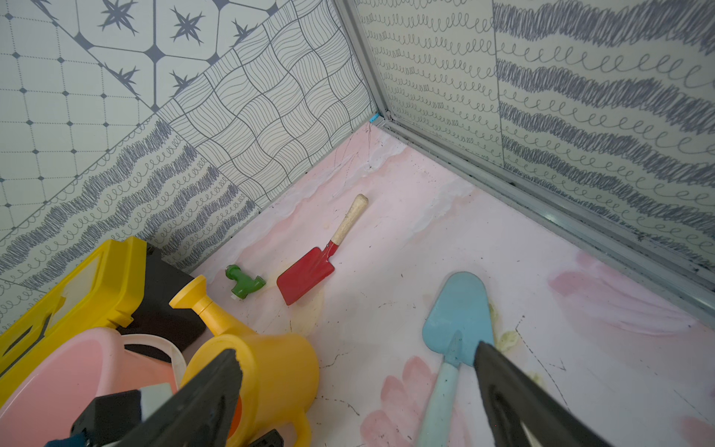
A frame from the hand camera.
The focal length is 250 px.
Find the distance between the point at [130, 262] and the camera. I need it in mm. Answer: Close to 403 mm.
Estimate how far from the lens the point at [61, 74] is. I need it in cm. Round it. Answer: Depth: 38 cm.
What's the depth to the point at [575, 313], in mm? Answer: The depth is 249 mm.
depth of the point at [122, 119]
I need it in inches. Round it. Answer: 17 in from the camera.
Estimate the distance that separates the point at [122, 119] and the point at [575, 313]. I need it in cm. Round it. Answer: Close to 70 cm.
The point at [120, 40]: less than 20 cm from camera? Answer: no
